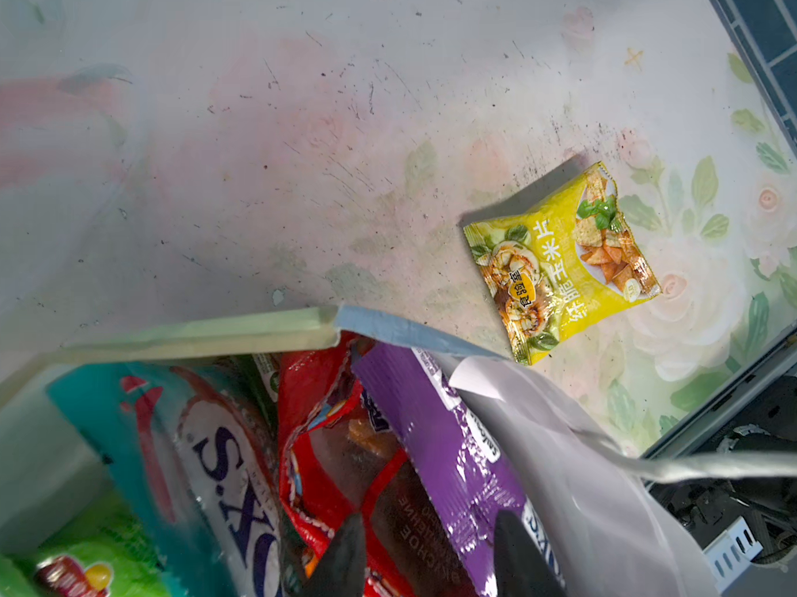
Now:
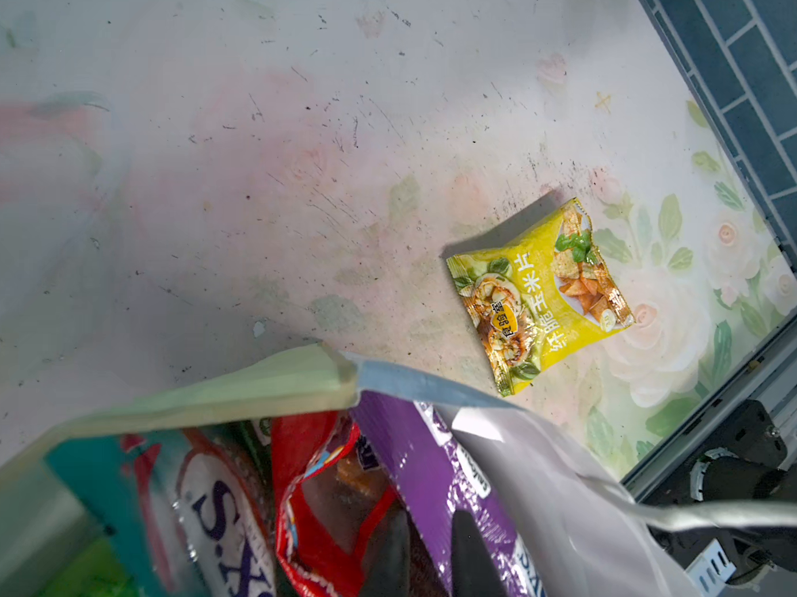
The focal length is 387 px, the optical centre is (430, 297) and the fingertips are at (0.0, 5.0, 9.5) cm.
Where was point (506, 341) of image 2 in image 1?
[523, 311]
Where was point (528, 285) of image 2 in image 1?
[547, 253]
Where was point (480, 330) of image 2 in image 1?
[498, 300]
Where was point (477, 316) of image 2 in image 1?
[494, 286]
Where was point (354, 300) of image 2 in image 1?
[371, 269]
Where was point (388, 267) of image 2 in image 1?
[404, 236]
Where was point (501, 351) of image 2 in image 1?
[518, 321]
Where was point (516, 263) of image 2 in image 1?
[535, 230]
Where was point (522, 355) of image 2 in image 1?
[540, 325]
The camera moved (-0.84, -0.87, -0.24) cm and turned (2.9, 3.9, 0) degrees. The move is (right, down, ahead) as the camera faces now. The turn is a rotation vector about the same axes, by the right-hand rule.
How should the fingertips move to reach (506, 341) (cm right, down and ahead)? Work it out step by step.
Same point in image 1: (523, 311)
Lens distortion: small, but non-square pixels can throw off triangulation
Estimated depth ≈ 33.9 cm
Right of the camera ≈ 6.7 cm
Down from the camera ≈ 3.6 cm
From the fingertips = (right, down, depth) - fingertips = (6.7, 3.6, 33.9) - (0.0, 5.0, 9.5) = (6.7, -1.4, 24.4) cm
Between the fingers? no
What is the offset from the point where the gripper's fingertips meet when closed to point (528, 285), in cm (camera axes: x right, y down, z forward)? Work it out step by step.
Same point in image 1: (547, 253)
Lens distortion: small, but non-square pixels can throw off triangulation
Estimated depth ≈ 33.7 cm
Right of the camera = (x - centre x) × depth / focal length = (528 - 430) × 33.7 / 387 = 8.5 cm
Down from the camera = (y - centre y) × depth / focal length = (285 - 297) × 33.7 / 387 = -1.0 cm
From the fingertips = (right, down, depth) - fingertips = (8.5, -1.0, 33.7) - (0.0, 5.0, 9.5) = (8.5, -6.0, 24.2) cm
Between the fingers? no
